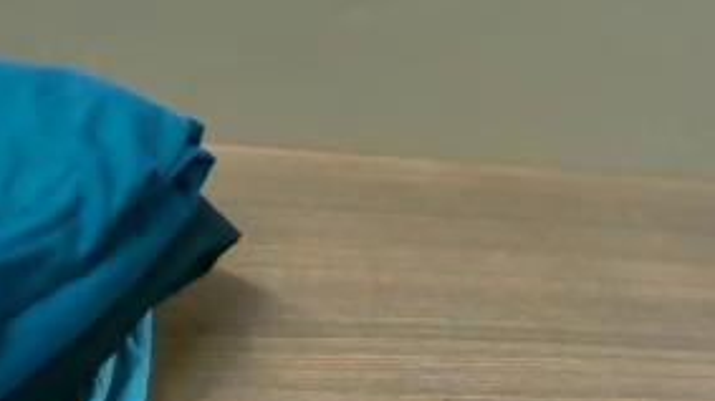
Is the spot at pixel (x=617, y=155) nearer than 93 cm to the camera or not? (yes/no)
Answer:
Yes.
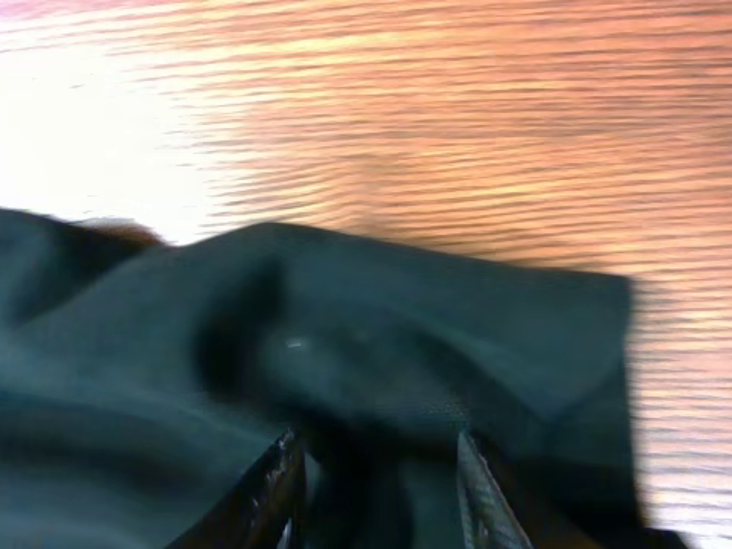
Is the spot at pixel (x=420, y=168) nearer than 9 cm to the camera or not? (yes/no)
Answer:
No.
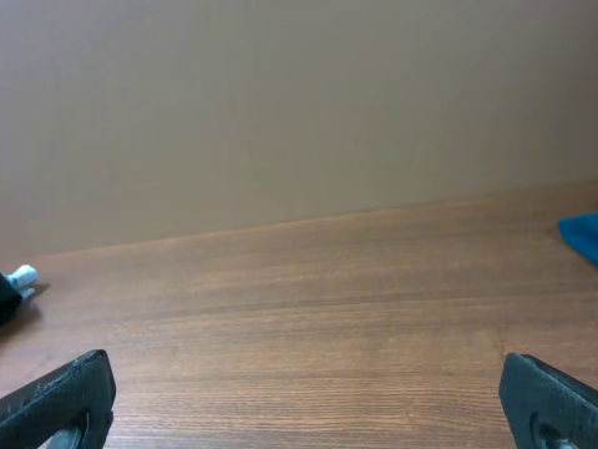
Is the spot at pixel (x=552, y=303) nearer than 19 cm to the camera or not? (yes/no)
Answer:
No.
